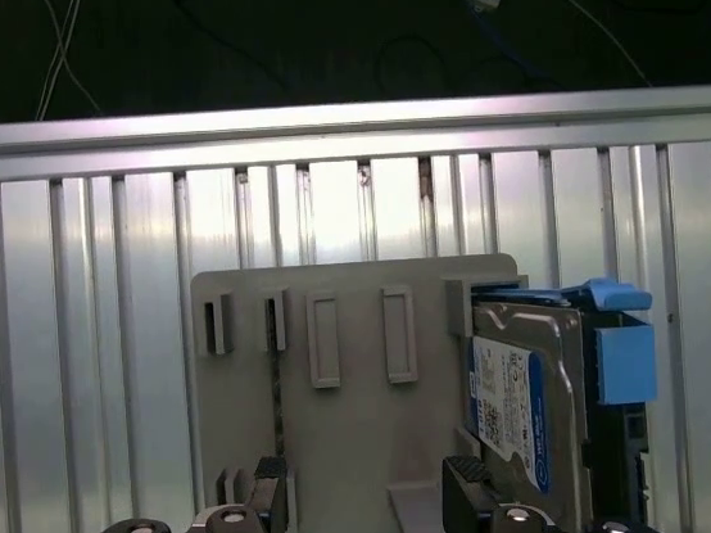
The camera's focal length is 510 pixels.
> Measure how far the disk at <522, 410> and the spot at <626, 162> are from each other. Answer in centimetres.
Approximately 20.5 centimeters
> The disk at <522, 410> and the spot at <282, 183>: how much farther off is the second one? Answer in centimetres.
Approximately 10.1 centimeters
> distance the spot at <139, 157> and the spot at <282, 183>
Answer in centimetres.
Approximately 9.4 centimeters
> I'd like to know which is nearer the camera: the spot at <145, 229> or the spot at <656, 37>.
The spot at <145, 229>
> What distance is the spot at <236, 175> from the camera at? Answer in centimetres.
Approximately 33.5 centimeters
